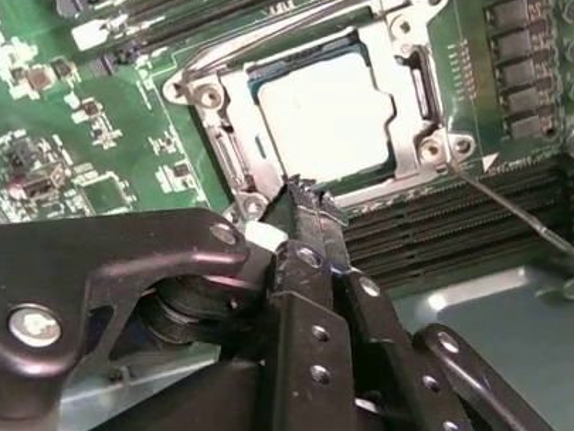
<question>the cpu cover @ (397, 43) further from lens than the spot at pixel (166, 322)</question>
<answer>Yes.</answer>
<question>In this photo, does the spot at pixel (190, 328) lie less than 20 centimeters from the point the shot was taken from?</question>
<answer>Yes.</answer>
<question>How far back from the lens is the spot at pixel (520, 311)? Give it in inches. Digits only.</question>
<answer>9.1</answer>
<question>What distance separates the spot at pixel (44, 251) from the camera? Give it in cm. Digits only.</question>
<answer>8.0</answer>
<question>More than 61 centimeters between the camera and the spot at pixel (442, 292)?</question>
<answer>No.</answer>
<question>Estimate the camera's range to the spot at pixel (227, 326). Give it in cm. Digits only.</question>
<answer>11.1</answer>
